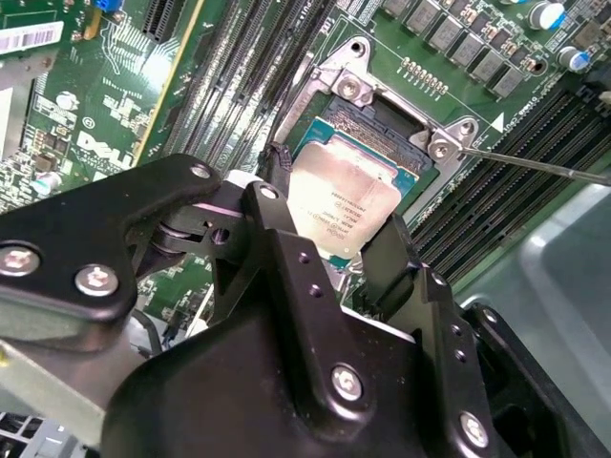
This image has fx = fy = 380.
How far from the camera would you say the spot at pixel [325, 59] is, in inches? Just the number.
5.8
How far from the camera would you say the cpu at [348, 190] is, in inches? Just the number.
5.8
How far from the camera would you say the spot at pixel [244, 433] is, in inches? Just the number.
2.2
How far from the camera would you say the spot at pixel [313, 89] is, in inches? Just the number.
6.0
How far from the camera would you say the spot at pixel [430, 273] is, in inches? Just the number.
5.0
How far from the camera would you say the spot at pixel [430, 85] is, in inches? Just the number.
5.9
